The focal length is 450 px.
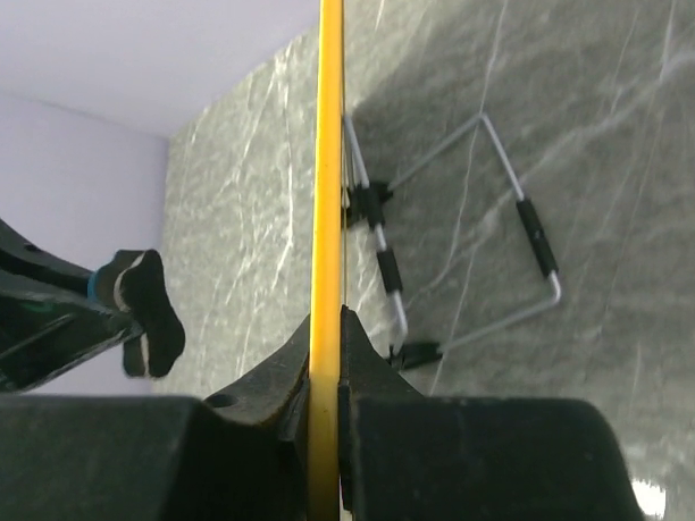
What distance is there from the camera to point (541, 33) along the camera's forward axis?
1.007 ft

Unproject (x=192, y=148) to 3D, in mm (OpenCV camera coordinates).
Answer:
(-280, -203, 805)

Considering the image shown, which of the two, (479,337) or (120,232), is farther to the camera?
(120,232)

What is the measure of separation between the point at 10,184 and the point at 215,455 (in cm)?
93.7

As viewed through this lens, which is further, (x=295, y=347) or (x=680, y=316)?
(x=680, y=316)

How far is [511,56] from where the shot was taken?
32.3 cm

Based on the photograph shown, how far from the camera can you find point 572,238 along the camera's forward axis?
0.910ft

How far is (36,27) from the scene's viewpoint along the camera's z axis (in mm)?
584

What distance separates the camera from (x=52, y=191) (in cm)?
80.5

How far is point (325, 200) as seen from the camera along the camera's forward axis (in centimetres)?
10.7

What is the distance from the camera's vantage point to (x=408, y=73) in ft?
1.324

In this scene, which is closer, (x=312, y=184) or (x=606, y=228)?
(x=606, y=228)

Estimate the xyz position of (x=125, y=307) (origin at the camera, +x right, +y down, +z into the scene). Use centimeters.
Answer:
(-11.0, 2.3, 22.1)

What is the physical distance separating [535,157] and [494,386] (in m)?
0.160

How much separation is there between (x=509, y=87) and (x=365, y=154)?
0.154 meters

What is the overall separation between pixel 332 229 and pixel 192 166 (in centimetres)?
76.1

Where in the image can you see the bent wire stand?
(537, 234)

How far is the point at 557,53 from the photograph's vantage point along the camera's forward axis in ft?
0.973
